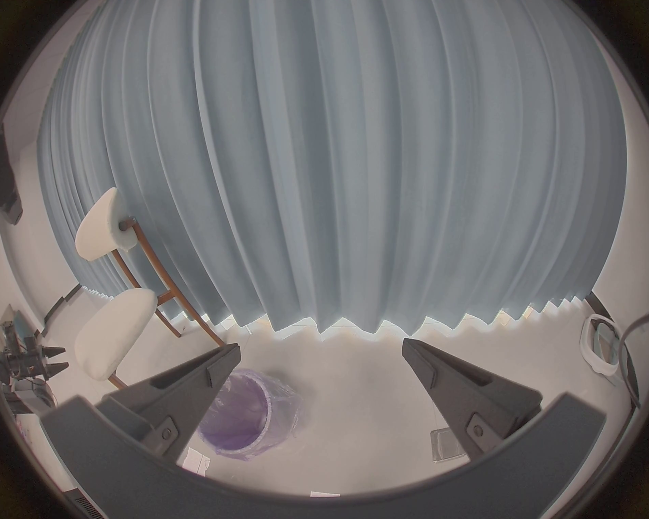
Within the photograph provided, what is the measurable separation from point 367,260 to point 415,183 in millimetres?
262

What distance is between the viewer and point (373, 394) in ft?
1.74

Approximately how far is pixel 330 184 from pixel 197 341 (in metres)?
1.02

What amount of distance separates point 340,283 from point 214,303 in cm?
64.5

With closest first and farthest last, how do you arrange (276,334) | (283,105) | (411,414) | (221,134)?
(283,105) → (221,134) → (411,414) → (276,334)

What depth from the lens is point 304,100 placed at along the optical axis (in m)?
0.33

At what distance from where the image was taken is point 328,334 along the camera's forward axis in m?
0.79

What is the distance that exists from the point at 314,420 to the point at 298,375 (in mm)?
193

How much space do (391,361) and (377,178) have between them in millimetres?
667

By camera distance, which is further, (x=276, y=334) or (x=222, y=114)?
(x=276, y=334)

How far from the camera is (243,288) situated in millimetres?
743

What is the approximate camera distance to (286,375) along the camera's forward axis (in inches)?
25.03

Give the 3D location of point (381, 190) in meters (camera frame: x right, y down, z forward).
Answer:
(0.138, -0.166, 0.398)

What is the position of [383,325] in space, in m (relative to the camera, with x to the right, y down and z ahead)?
(0.281, 0.311, 0.783)

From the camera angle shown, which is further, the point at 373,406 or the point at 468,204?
the point at 373,406

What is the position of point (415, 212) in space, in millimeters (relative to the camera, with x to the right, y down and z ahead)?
(260, -134, 465)

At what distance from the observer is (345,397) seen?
1.757ft

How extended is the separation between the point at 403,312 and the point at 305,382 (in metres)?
0.48

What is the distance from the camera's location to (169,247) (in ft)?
1.92

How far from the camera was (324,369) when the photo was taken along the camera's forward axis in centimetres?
64.4

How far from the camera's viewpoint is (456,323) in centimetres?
64.0

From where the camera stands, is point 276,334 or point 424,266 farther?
point 276,334

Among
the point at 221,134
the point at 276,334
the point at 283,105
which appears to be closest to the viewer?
the point at 283,105
